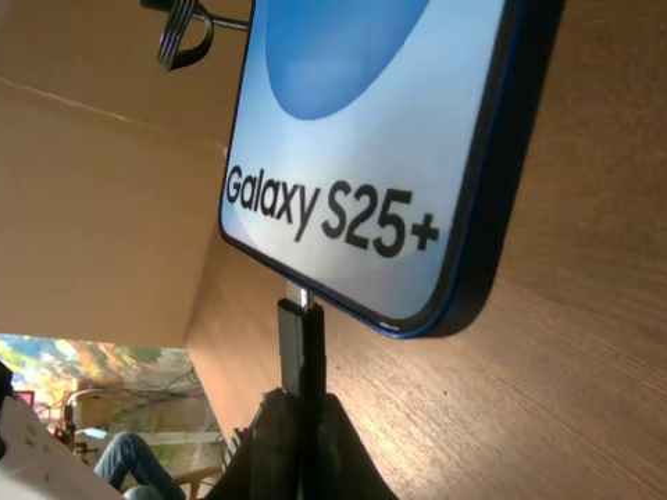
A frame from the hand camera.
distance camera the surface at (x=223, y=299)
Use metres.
0.736 m
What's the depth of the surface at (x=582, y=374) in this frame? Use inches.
10.2 in
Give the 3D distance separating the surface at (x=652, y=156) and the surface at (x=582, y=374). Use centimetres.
12.6 cm
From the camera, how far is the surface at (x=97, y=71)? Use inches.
25.9 in
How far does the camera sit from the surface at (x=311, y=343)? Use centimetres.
8.9 cm
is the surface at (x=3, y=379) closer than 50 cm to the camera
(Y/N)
Y
